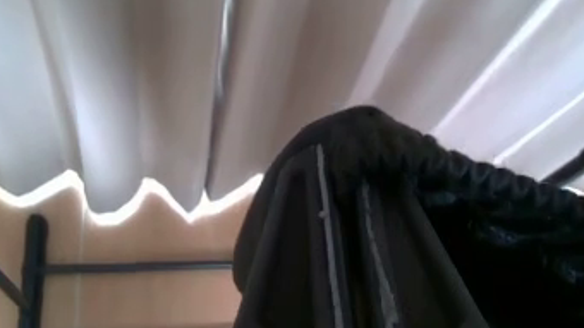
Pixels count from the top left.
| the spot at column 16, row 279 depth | 111.4 cm |
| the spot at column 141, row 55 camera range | 79.1 cm |
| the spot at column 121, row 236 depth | 120.3 cm |
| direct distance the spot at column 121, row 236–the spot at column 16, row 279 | 21.9 cm |
